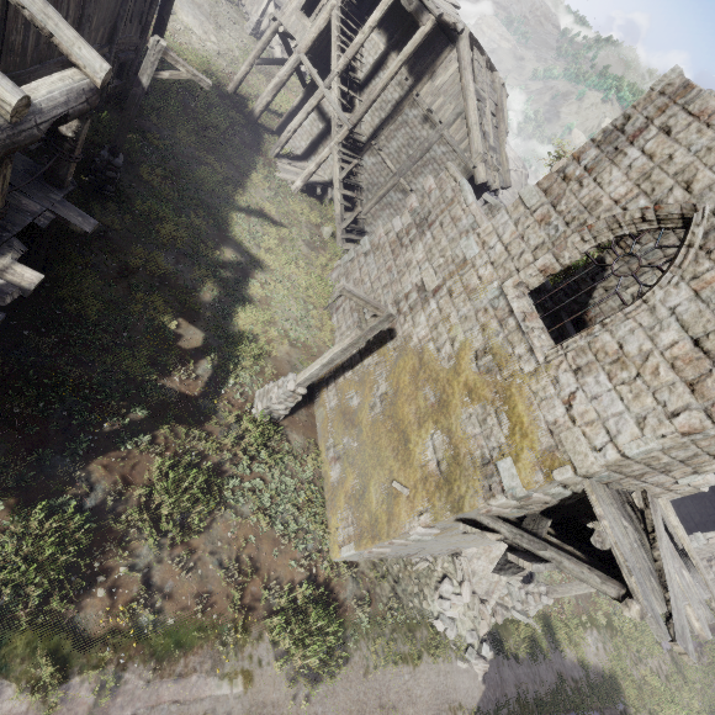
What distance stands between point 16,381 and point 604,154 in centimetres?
1271

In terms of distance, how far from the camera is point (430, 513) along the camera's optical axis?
8.37 meters

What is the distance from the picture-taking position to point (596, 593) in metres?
16.5

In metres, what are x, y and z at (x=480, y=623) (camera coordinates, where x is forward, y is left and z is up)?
(11.72, -3.56, -7.67)

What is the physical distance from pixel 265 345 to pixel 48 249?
606cm

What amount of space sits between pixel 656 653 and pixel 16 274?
79.4 ft

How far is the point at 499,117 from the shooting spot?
68.4 feet

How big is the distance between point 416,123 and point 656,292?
1640 cm

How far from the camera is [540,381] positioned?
740 cm

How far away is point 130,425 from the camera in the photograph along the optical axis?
9.18 m

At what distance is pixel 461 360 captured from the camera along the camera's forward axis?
29.2ft

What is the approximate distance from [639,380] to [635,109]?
547cm

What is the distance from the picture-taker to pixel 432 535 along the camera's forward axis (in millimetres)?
9284

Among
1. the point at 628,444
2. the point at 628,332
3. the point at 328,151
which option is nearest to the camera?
the point at 628,444

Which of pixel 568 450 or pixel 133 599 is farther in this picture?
pixel 133 599

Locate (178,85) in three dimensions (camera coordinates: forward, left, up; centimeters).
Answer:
(1727, 804, 1222)

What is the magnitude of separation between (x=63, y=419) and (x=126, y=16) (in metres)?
12.1

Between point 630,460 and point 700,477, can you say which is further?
point 700,477

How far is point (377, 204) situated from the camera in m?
20.6

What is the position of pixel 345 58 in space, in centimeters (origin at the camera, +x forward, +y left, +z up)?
(1758, 54, 1375)

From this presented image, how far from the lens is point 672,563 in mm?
7436

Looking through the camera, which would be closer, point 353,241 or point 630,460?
point 630,460

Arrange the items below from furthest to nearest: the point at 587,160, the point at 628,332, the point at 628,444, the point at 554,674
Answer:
the point at 554,674 > the point at 587,160 > the point at 628,332 > the point at 628,444
